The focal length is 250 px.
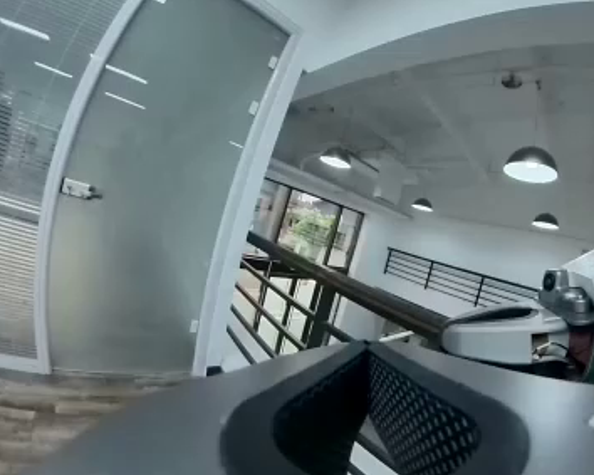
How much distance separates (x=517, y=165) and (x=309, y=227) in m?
4.720

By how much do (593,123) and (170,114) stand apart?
464.7 centimetres

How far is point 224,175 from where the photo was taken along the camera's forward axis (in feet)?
4.771

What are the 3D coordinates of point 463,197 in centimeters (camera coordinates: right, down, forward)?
(392.2, -94.5, 508.8)

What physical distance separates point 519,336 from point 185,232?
1.504m

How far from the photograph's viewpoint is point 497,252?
4.671 m

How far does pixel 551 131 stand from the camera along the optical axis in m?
2.314

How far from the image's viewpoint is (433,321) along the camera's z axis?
0.692 m

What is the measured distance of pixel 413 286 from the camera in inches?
241.72

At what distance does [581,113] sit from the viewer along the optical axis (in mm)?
1705

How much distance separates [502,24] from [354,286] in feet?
4.004

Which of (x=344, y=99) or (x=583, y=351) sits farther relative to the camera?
(x=344, y=99)

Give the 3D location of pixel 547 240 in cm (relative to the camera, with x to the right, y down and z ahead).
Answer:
(540.6, 18.1, 382.4)

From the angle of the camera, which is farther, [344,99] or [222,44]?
[344,99]

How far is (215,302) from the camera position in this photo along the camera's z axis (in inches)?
61.17

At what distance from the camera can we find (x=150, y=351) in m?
1.431

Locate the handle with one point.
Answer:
(78, 190)

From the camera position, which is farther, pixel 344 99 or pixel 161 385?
pixel 344 99
